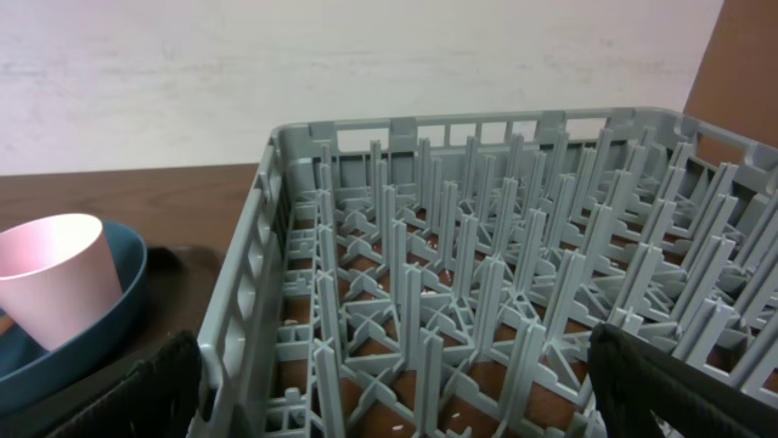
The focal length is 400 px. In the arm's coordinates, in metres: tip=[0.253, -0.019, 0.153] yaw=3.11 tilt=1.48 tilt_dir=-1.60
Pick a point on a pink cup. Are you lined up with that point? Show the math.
Pink cup: at (61, 287)
Spot straight below the gripper: below the image
Error right in the image ≈ -0.214 m
Error up in the image ≈ 0.129 m
Image right, in the arm's axes = (cos(yaw), sin(yaw)) = (cos(3.11), sin(3.11)) = (-1.000, 0.032)
Image up, in the arm's axes = (-sin(yaw), cos(yaw)) = (-0.032, -1.000)
Move = error right · image right + error up · image up = -0.214 · (-1.000, 0.032) + 0.129 · (-0.032, -1.000) = (0.210, -0.136) m
Target = tip + move = (0.253, -0.019) + (0.210, -0.136) = (0.463, -0.155) m
Distance to move = √(0.210² + (-0.136)²) = 0.250 m
Lined up (within 0.02 m)? 0.250 ≥ 0.02, so no
